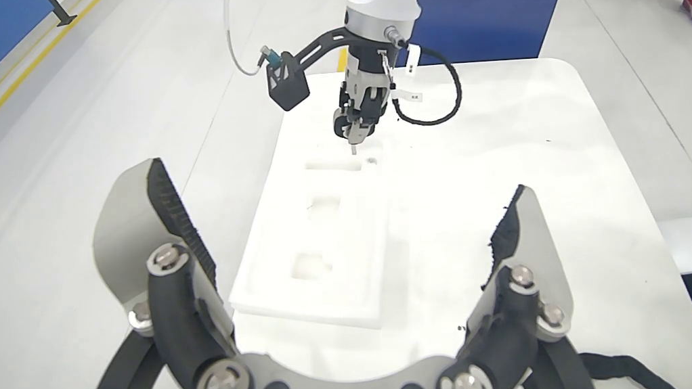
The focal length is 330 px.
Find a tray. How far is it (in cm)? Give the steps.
Location: (317, 239)
Endpoints: (252, 224), (386, 234)
Apparent size = √((386 - 252)² + (234 - 224)²) = 134 px
Actual size ≈ 20.0 cm
Depth = focal length · actual size / apparent size = 330 · 20.0 / 134 = 49.3 cm
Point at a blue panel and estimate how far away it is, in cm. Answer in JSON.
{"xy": [493, 10], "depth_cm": 64.2}
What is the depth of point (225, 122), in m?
1.59
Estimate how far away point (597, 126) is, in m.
0.54
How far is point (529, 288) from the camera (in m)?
0.08
